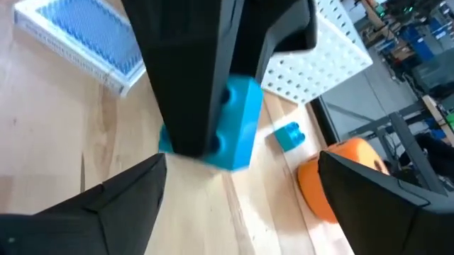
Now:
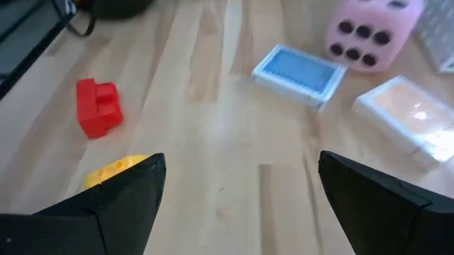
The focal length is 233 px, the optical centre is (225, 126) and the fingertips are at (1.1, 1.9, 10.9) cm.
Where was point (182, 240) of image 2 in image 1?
out of view
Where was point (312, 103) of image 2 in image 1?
[111, 84]
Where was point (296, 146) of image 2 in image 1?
[77, 144]
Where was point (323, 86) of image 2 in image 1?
[129, 66]
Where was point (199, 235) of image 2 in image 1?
out of view
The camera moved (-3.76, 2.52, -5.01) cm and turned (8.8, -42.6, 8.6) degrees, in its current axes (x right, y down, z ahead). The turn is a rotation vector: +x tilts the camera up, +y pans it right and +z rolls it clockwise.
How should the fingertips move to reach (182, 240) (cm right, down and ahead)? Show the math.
Same point in image 1: out of view, so can't triangulate
Estimated depth ~ 18.4 cm
Right of the camera = (x - centre x) * depth / focal length = (182 - 225) * 18.4 / 233 = -3.4 cm
Down from the camera = (y - centre y) * depth / focal length = (240 - 126) * 18.4 / 233 = 9.0 cm
Offset = (right, down, depth) - fingertips = (-3.4, 9.0, 18.4) - (1.1, 1.9, 10.9) = (-4.5, 7.1, 7.5) cm
Between the fingers? no
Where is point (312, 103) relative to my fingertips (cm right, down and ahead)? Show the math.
Same point in image 1: (111, 84)
Lens distortion: small
Without the rotation = (111, 84) rotated by (-8.8, 42.6, -8.6) degrees = (292, 126)
Parallax in y = 126 - 103 = 23 px
Pixels from centre = 126 - 126 = 0 px
Depth = (focal length * move down - pixels from centre * move ahead) / parallax = (233 * 2.52 - 0 * (-5.01)) / 23 = (587.16 - 0) / 23 = 587.16 / 23 = 25.5 cm
Right of the camera = (x - centre x) * depth / focal length = (312 - 225) * 25.5 / 233 = 9.5 cm
Down from the camera = (y - centre y) * depth / focal length = (103 - 126) * 25.5 / 233 = -2.5 cm
Offset = (right, down, depth) - fingertips = (9.5, -2.5, 25.5) - (1.1, 1.9, 10.9) = (8.4, -4.4, 14.6) cm
Between the fingers? no
